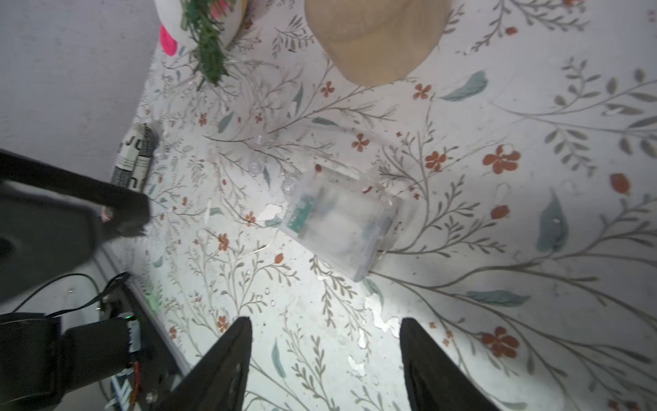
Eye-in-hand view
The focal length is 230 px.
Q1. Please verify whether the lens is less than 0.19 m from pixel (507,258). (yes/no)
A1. Yes.

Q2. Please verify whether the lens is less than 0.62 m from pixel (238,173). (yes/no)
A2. Yes.

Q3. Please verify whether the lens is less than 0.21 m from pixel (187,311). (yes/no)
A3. No.

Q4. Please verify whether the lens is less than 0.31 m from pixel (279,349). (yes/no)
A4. Yes.

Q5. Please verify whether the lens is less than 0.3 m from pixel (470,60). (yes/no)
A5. Yes.

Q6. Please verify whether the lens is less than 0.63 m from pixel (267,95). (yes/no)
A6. Yes.

